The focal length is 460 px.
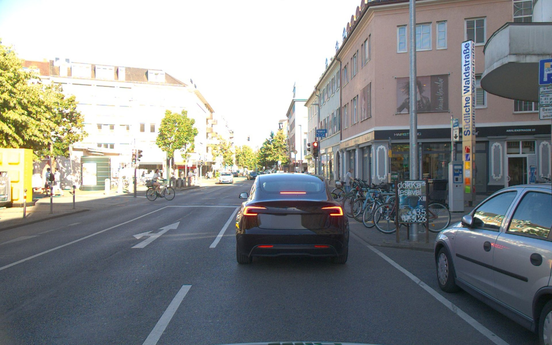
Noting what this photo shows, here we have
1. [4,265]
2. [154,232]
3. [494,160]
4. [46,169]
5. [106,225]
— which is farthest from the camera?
[46,169]

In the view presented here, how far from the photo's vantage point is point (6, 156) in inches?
798

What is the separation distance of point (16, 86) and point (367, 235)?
60.1ft

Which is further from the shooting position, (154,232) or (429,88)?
(429,88)

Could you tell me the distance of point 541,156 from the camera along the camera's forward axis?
2567 cm

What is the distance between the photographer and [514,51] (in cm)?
1008

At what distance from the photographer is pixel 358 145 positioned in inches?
1321

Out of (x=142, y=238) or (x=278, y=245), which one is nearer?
(x=278, y=245)

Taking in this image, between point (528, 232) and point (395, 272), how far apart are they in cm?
292

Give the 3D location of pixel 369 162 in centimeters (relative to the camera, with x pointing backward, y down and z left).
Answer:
(-3141, -46, -604)

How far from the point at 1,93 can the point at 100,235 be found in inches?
450

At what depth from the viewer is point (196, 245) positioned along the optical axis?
9.44 meters

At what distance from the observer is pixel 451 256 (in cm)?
596

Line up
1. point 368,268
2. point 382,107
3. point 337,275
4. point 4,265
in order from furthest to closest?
1. point 382,107
2. point 4,265
3. point 368,268
4. point 337,275

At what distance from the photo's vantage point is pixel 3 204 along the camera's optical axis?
18909mm

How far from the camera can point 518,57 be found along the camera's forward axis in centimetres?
997

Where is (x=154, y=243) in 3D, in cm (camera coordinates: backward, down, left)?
(-990, 150, 269)

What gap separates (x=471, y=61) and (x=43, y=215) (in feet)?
56.5

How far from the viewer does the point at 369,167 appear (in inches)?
1236

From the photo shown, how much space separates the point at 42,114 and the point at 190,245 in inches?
657

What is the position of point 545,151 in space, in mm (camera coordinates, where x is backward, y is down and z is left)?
(-25589, -968, -14600)

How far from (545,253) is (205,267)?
4930mm

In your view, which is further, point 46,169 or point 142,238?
point 46,169
